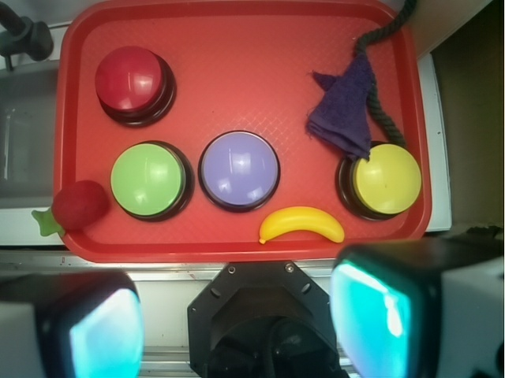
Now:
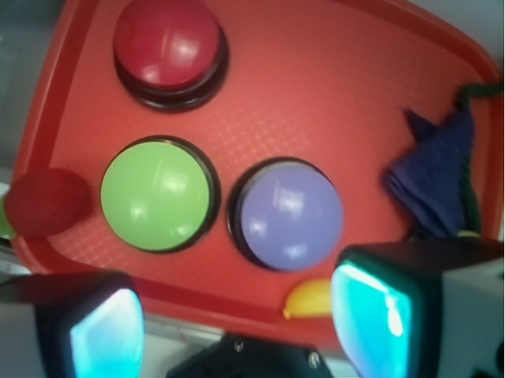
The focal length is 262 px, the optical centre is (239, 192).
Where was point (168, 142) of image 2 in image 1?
[147, 144]
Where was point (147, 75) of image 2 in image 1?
[124, 106]
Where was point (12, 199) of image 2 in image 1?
[56, 205]
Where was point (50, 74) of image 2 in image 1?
[62, 123]
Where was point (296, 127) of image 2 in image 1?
[233, 110]
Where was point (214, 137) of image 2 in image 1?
[178, 133]
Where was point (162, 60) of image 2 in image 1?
[130, 93]
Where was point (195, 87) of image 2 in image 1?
[155, 104]
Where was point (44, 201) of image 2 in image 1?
[78, 200]
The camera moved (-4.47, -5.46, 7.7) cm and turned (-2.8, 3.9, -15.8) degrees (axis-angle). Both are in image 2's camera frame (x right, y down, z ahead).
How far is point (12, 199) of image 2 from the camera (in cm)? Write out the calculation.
Match in image 1: (56, 205)
Lens distortion: too large to triangulate
Depth ≈ 14.9 cm
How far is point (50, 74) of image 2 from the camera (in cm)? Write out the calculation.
Match in image 1: (62, 123)
Lens distortion: too large to triangulate
Depth ≈ 17.6 cm
